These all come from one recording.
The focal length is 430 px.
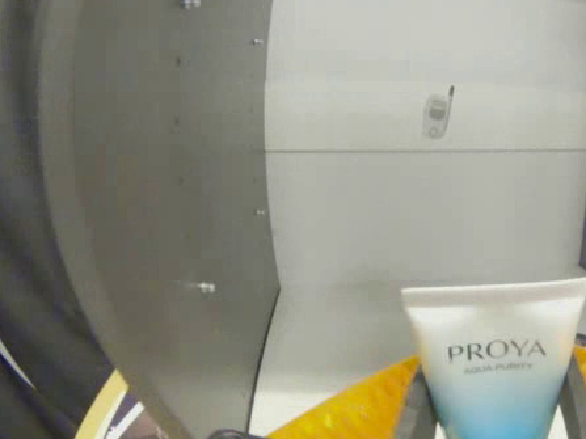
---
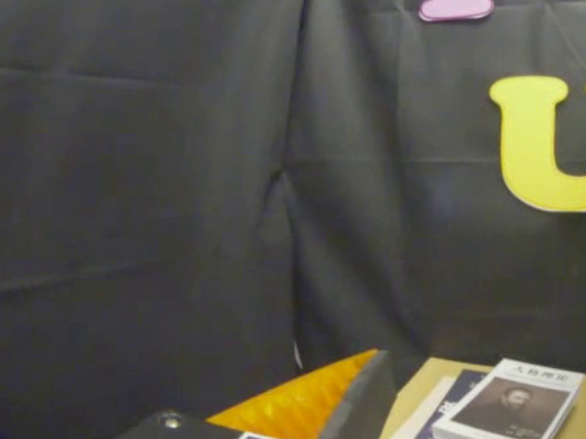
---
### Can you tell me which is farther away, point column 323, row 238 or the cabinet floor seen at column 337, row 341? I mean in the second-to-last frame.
point column 323, row 238

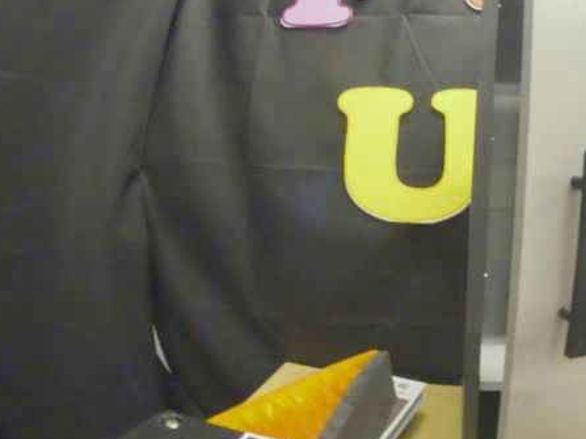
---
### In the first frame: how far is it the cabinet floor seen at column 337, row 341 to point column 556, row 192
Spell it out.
twenty-five centimetres

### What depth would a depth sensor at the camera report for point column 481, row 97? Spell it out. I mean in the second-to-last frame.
eighty-six centimetres

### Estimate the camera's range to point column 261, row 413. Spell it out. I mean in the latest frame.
twelve centimetres

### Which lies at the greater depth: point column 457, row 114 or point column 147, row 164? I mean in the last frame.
point column 147, row 164

